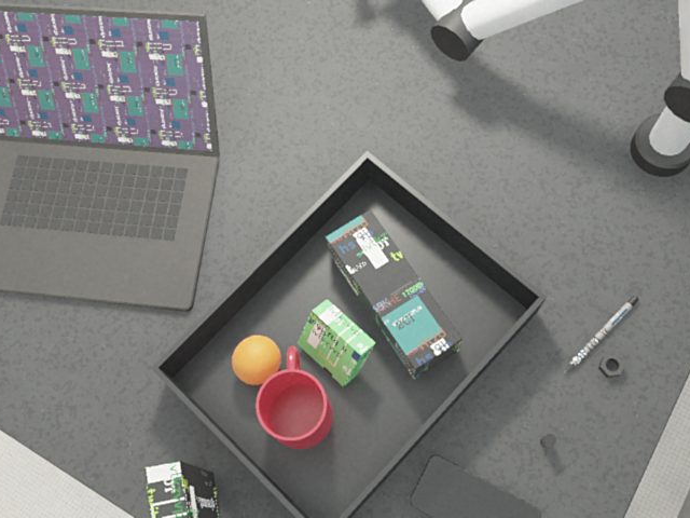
In the real scene, pixel (115, 274) and the box located at (394, 294) are separated by 39.4 cm, point to point.
In the real scene, the nut located at (616, 362) and the mug located at (294, 406) are separated by 41.3 cm, point to point.
In the real scene, the laptop located at (93, 152) and pixel (466, 384) are separated by 63.5 cm, point to point.
In the real scene, pixel (619, 390) and pixel (364, 356) are separated by 32.4 cm, point to point.
In the real scene, pixel (527, 502) and pixel (527, 136) are separated by 49.7 cm, point to point.
The camera sees pixel (527, 136) at a depth of 116.9 cm.
